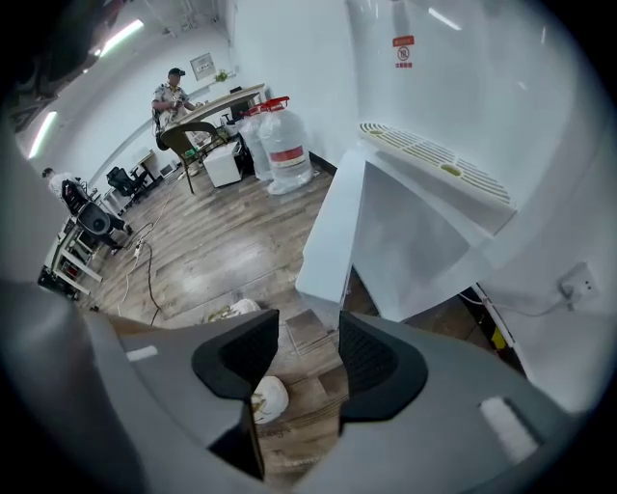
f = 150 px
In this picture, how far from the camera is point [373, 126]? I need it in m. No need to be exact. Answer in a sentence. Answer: The z-distance from the camera to point [373, 126] is 0.16 meters.
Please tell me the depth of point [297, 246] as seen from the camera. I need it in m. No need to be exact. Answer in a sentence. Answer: In this image, the depth of point [297, 246] is roughly 0.60 meters.
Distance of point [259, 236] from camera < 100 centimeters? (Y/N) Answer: Y
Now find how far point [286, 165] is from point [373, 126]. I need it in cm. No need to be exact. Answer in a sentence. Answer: Point [286, 165] lies at a distance from point [373, 126] of about 68 centimeters.
